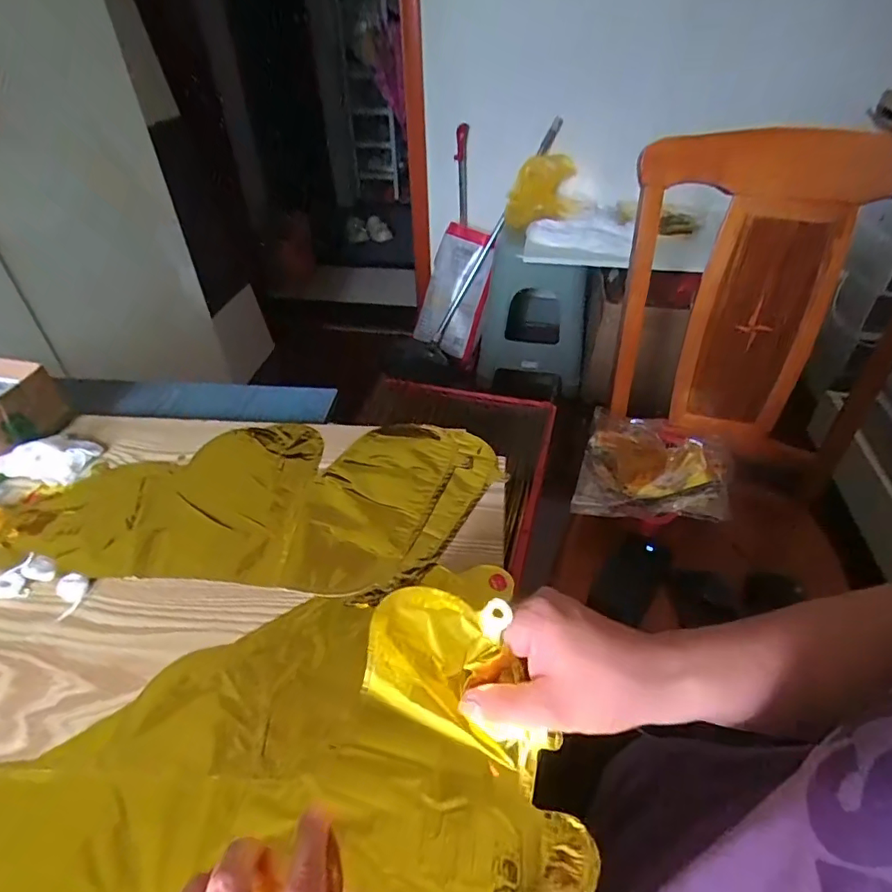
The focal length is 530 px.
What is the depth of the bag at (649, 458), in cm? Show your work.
Edge pixels: (580, 465), (729, 464)
Actual size ≈ 24.6 cm
Size in pixels = sqrt((729 - 580)^2 + (465 - 464)^2) = 149 px
Distance from the camera = focal length * actual size / size in pixels = 530 * 24.6 / 149 = 87.5 cm
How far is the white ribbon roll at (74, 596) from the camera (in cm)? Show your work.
Edge pixels: (90, 579), (58, 619)
Actual size ≈ 4.0 cm
Size in pixels = sqrt((90 - 58)^2 + (619 - 579)^2) = 51 px
Distance from the camera = focal length * actual size / size in pixels = 530 * 4.0 / 51 = 41.6 cm
